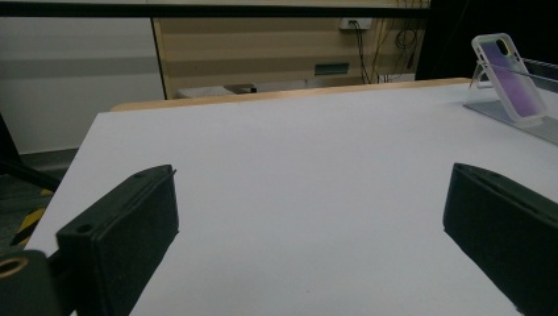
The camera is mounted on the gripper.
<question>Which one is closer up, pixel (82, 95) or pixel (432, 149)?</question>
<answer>Pixel (432, 149) is the nearer one.</answer>
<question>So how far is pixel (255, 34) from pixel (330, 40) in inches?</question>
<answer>About 16.5 inches apart.</answer>
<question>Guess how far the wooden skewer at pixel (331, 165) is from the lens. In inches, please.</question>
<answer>I don't see any wooden skewer in this image.</answer>
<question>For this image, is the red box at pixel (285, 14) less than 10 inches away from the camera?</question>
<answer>This photo doesn't show any red box.</answer>
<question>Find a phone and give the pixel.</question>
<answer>(511, 79)</answer>
